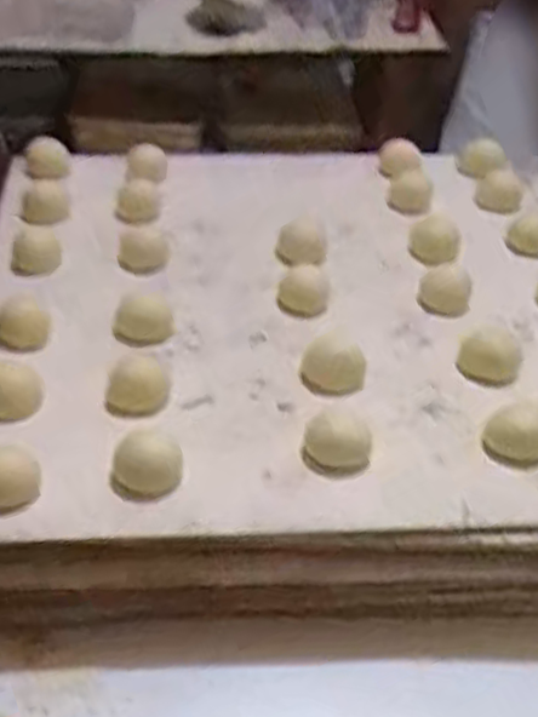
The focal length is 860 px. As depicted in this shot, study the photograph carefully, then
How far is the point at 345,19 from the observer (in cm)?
199.2

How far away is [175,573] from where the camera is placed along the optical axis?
59.2 cm

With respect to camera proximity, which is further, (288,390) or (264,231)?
(264,231)

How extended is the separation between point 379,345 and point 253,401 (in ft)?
0.42

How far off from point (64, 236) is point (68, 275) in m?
0.07

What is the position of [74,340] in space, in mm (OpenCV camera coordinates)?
(-172, -16, 756)

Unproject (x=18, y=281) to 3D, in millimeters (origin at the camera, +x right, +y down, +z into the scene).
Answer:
(-231, -71, 794)

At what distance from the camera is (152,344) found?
0.75 metres

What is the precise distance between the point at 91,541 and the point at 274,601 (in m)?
0.15

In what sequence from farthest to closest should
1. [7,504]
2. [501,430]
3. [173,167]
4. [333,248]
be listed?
[173,167], [333,248], [501,430], [7,504]

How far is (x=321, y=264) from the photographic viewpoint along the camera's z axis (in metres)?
0.85

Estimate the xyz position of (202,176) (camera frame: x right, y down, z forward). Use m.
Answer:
(-0.075, -0.204, 0.992)

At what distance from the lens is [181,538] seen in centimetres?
57.5

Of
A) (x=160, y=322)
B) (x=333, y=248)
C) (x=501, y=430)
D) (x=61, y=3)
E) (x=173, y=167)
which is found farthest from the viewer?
(x=61, y=3)

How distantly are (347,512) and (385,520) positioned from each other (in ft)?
0.09

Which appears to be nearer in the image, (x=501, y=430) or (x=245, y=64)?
(x=501, y=430)

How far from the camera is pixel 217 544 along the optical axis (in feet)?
1.91

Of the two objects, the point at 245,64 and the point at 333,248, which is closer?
the point at 333,248

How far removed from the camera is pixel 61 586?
1.904 ft

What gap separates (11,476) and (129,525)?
9.2 centimetres

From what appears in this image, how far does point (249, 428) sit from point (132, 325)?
0.15 m

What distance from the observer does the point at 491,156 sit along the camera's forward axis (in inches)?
42.65

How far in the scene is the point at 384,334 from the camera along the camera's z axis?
2.525ft
